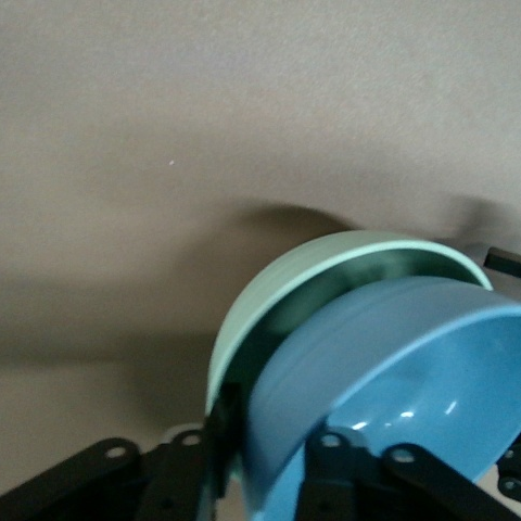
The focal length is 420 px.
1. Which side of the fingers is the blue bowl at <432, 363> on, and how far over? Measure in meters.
0.074m right
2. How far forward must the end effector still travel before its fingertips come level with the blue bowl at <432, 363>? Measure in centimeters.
3.7cm
